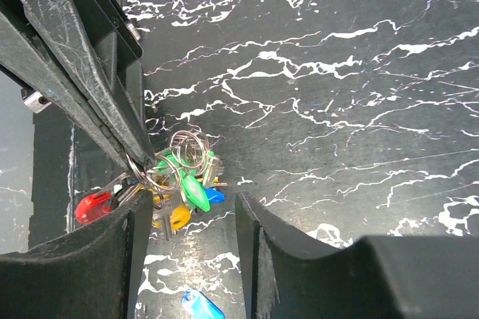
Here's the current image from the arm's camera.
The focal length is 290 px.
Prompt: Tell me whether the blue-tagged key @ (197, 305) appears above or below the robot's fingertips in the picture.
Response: Below.

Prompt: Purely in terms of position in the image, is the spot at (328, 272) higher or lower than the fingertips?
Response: Lower.

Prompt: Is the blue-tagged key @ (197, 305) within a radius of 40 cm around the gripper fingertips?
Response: Yes.

